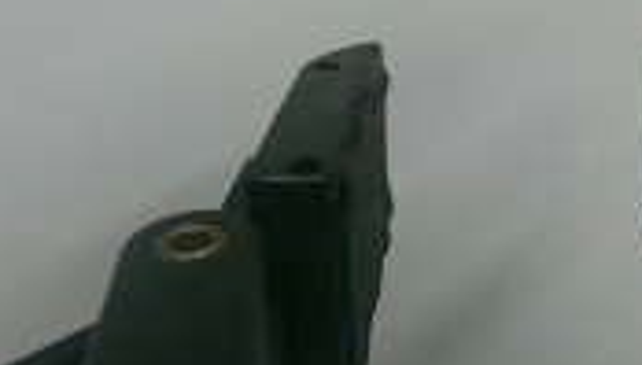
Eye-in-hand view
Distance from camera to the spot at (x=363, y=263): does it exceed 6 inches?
no

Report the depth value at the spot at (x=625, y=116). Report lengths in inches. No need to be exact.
about 6 inches

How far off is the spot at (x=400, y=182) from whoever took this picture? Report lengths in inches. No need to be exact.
about 6 inches

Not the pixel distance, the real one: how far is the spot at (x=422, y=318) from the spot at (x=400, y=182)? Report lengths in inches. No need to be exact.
about 1 inch

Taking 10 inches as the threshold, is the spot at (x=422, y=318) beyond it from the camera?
no

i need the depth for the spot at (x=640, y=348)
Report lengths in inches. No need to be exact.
about 5 inches

